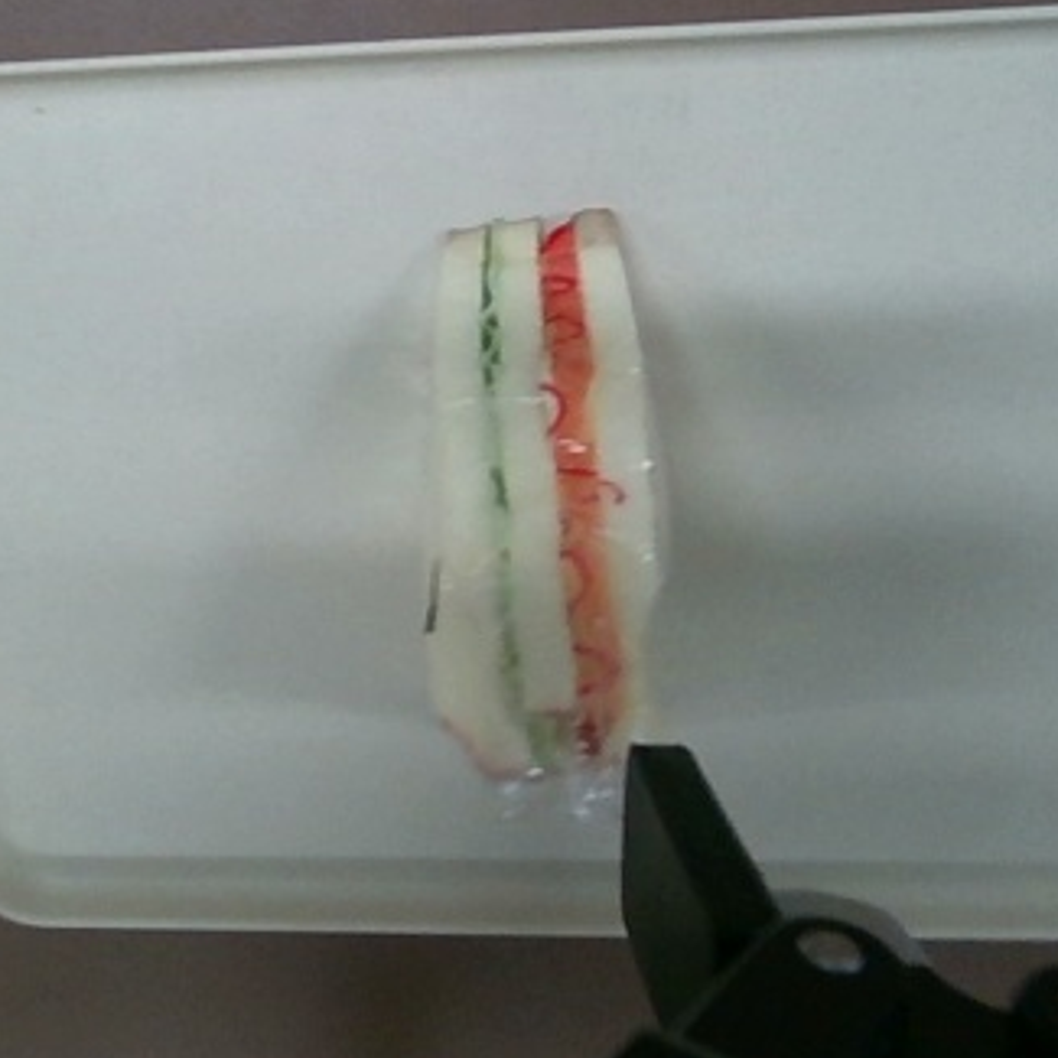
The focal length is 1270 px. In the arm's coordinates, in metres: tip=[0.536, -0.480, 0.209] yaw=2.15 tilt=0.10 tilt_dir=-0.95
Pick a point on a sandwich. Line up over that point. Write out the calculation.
Sandwich: at (545, 499)
Spot straight below the gripper: (382, 416)
Gap right in the picture: about 0.043 m
Gap up in the picture: about -0.003 m
Picture right, in the arm's axes = (cos(yaw), sin(yaw)) = (cos(2.15), sin(2.15)) = (-0.547, 0.837)
Picture up, in the arm's axes = (-sin(yaw), cos(yaw)) = (-0.837, -0.547)
Move = gap right * picture right + gap up * picture up = 0.043 * (-0.547, 0.837) + (-0.003) * (-0.837, -0.547) = (-0.021, 0.038) m
New position = tip + move = (0.536, -0.480) + (-0.021, 0.038) = (0.515, -0.442) m
Distance to move = sqrt((-0.021)^2 + 0.038^2) = 0.043 m
Lined up before moving (within 0.02 m)? 0.043 >= 0.02, so no
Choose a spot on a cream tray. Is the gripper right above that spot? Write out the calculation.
Cream tray: at (157, 369)
Spot straight below the gripper: (382, 416)
Gap right in the picture: about -0.065 m
Gap up in the picture: about 0.014 m
Picture right, in the arm's axes = (cos(yaw), sin(yaw)) = (cos(2.15), sin(2.15)) = (-0.547, 0.837)
Picture up, in the arm's axes = (-sin(yaw), cos(yaw)) = (-0.837, -0.547)
Move = gap right * picture right + gap up * picture up = -0.065 * (-0.547, 0.837) + 0.014 * (-0.837, -0.547) = (0.024, -0.062) m
New position = tip + move = (0.536, -0.480) + (0.024, -0.062) = (0.560, -0.542) m
Distance to move = sqrt(0.024^2 + (-0.062)^2) = 0.066 m
Lined up (within 0.02 m)? 0.066 >= 0.02, so no
